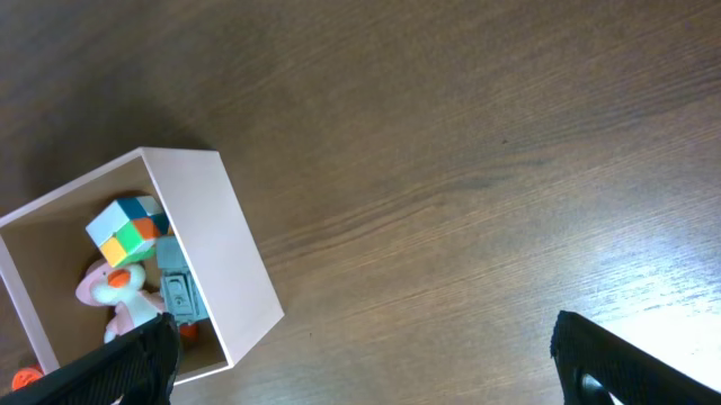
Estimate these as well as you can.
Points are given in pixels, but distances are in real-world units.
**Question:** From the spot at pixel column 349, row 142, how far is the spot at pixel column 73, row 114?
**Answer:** 32.6 centimeters

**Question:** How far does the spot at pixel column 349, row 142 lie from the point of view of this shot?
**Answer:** 35.1 centimeters

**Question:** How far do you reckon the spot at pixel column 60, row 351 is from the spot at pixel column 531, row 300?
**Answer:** 44.1 centimeters

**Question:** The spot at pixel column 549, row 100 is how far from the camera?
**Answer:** 31.3 centimeters

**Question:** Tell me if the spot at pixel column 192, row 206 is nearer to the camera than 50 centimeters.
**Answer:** Yes

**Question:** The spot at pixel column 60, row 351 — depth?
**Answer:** 34.1 centimeters

